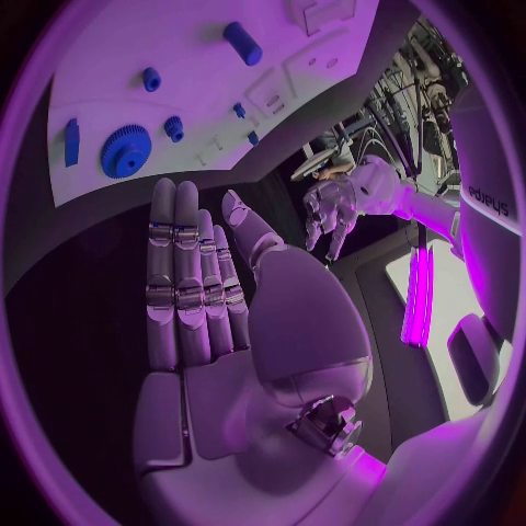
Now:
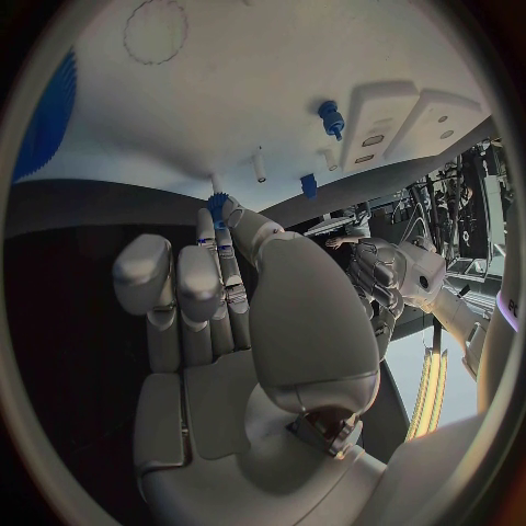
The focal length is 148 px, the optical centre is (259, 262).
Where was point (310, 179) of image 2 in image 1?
[253, 134]
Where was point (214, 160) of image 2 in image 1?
[197, 149]
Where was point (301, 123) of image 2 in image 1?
[229, 118]
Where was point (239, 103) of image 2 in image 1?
[201, 127]
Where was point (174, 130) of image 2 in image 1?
[181, 146]
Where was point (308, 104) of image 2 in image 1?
[228, 111]
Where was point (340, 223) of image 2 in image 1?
[324, 156]
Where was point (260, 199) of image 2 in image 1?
[229, 158]
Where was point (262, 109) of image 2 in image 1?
[210, 124]
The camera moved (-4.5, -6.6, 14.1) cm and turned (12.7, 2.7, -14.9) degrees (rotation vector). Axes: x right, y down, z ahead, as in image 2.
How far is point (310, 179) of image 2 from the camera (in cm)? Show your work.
Same point in image 1: (253, 134)
Lens distortion: too large to triangulate
Estimated depth ≈ 17.1 cm
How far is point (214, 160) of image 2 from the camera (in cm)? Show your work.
Same point in image 1: (197, 149)
Lens distortion: too large to triangulate
Estimated depth ≈ 10.3 cm
